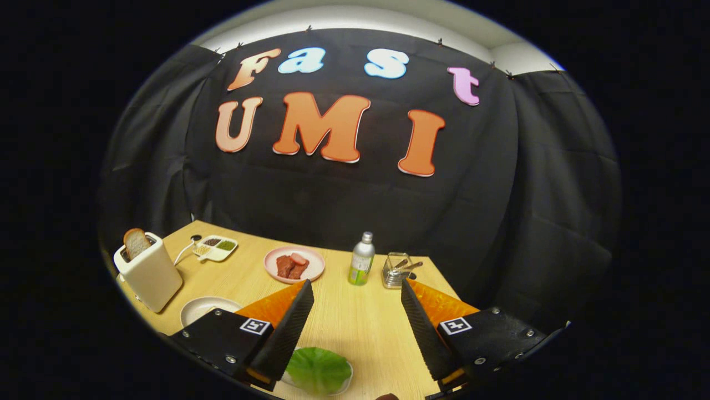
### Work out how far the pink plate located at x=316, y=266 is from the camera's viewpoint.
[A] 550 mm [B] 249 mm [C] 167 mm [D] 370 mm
[A]

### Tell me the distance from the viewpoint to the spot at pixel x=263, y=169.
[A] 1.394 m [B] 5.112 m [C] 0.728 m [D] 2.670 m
[C]

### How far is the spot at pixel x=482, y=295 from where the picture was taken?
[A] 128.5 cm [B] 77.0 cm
[B]

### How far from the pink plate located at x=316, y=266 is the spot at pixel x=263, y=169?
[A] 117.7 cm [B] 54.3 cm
[B]

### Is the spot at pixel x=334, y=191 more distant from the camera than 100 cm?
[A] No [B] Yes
[A]

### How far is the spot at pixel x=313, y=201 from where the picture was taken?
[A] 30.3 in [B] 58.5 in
[A]

